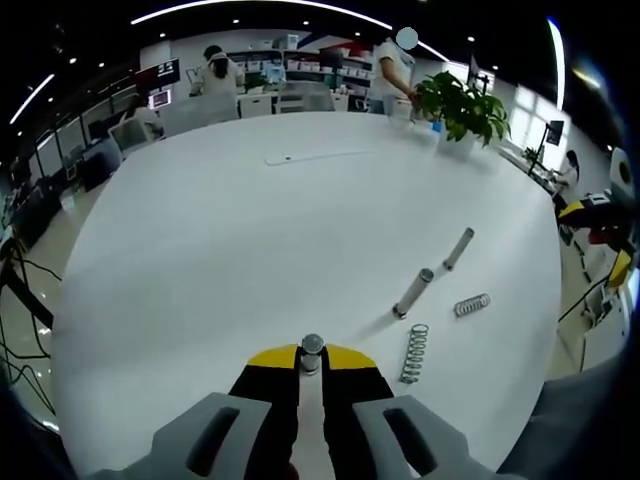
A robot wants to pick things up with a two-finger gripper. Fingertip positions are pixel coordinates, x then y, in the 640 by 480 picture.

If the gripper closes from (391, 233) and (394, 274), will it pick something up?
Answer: No

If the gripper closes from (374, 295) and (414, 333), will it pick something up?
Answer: No

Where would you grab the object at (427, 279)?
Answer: [[410, 280], [412, 314]]

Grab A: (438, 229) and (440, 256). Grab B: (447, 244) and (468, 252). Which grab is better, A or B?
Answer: B

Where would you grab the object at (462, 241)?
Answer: [[457, 237], [459, 264]]

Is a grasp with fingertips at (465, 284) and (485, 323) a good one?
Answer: Yes

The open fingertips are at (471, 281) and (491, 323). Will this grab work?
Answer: Yes

